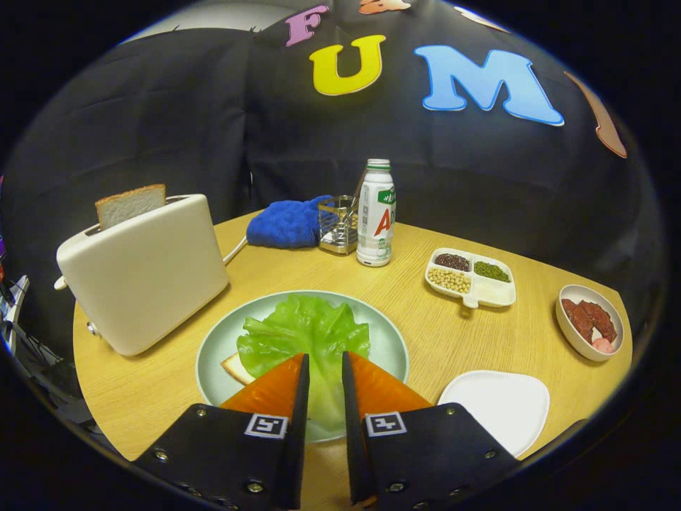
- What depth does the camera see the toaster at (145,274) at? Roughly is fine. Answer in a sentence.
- The camera sees the toaster at (145,274) at a depth of 18 cm.
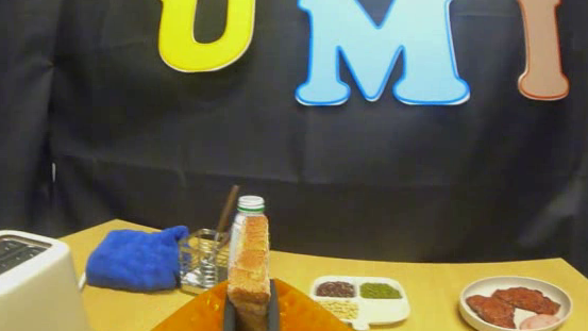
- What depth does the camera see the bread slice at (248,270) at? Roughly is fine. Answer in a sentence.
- The camera sees the bread slice at (248,270) at a depth of 13 cm.
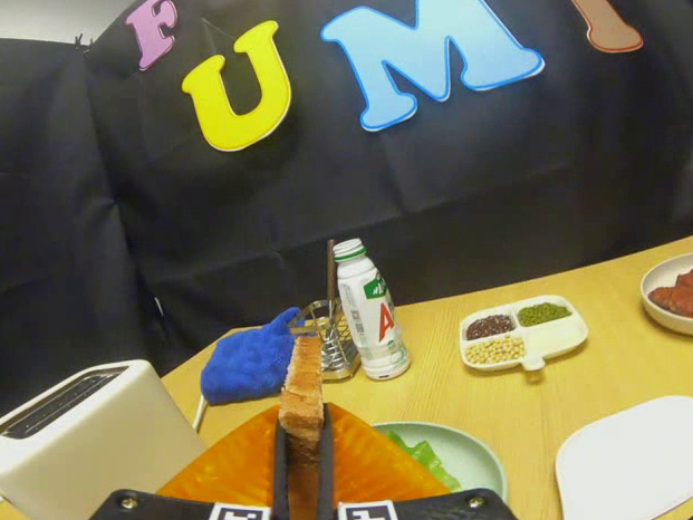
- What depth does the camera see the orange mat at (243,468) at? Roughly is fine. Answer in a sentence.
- The camera sees the orange mat at (243,468) at a depth of 9 cm.
